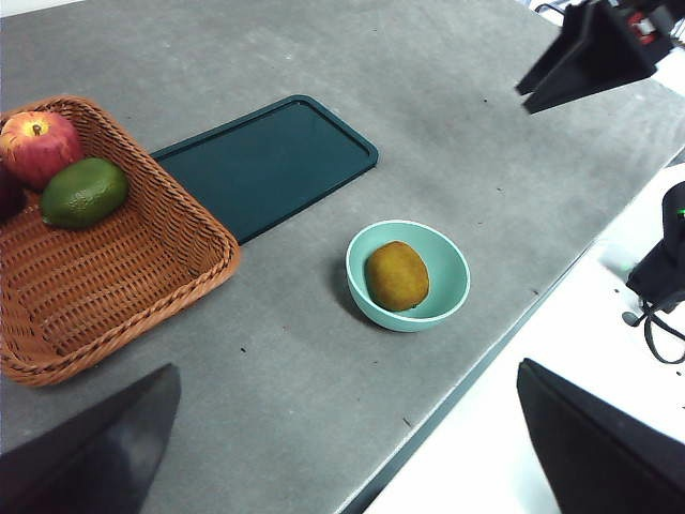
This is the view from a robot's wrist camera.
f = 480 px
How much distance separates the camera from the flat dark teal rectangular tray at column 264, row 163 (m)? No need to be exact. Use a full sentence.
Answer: The flat dark teal rectangular tray at column 264, row 163 is at a depth of 0.59 m.
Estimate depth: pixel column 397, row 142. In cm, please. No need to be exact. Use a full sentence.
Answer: The estimated depth of pixel column 397, row 142 from the camera is 66 cm.
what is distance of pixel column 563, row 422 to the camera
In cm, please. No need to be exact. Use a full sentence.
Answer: The camera sees pixel column 563, row 422 at a depth of 10 cm.
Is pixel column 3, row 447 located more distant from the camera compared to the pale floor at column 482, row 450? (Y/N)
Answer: N
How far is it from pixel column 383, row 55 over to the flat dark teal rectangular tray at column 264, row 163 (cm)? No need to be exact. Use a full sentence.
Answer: Measured in 3D, the distance from pixel column 383, row 55 to the flat dark teal rectangular tray at column 264, row 163 is 34 cm.
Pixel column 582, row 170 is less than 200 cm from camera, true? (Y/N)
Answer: Y
